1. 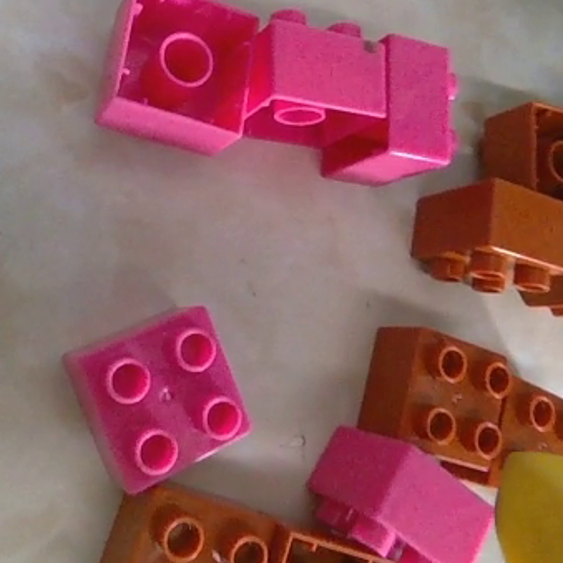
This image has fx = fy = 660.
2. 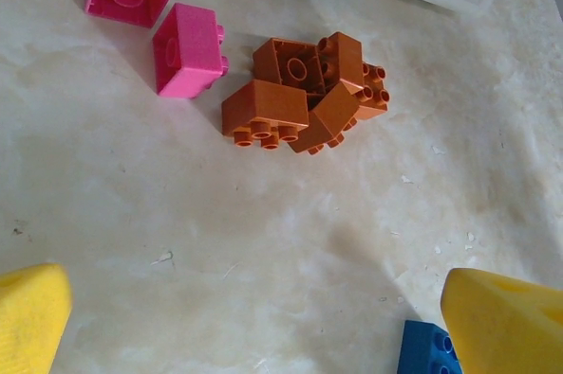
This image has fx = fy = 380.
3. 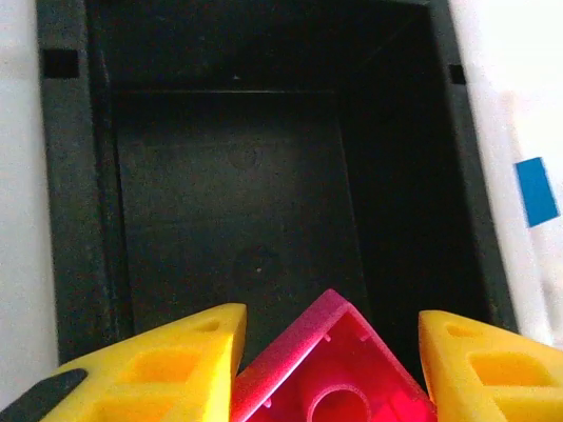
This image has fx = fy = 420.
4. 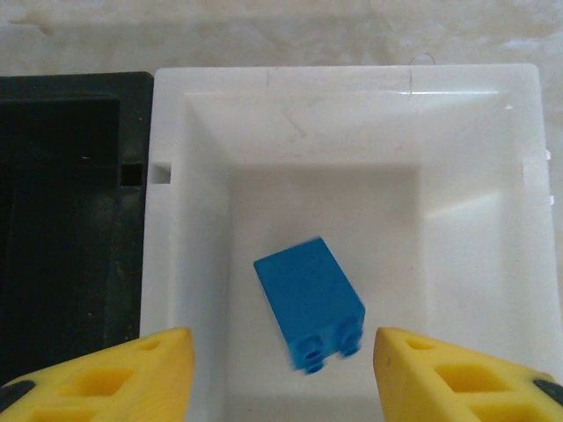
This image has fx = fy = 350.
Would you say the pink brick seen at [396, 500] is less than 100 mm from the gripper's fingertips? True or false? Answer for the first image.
true
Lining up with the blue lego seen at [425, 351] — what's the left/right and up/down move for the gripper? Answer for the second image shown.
right by 96 mm, down by 121 mm
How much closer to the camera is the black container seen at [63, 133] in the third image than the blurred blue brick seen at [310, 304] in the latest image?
45 mm
